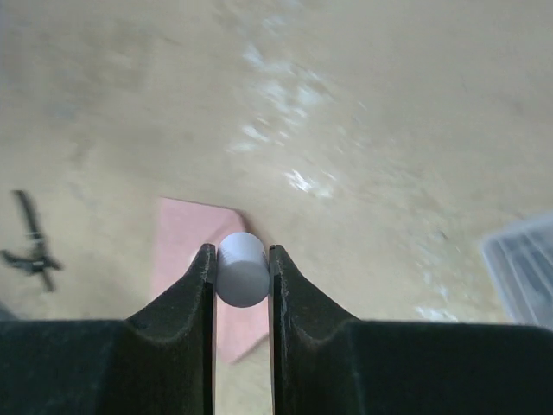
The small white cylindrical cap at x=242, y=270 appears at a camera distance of 0.133 metres.
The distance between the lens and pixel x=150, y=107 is 0.430 metres.
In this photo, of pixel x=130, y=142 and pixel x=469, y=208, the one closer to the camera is pixel x=469, y=208.
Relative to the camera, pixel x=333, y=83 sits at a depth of 0.327 metres.
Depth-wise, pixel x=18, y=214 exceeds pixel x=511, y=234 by 0.308 metres.
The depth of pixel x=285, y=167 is 0.351 metres.
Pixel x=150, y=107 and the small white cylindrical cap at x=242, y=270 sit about 0.355 metres from each other.
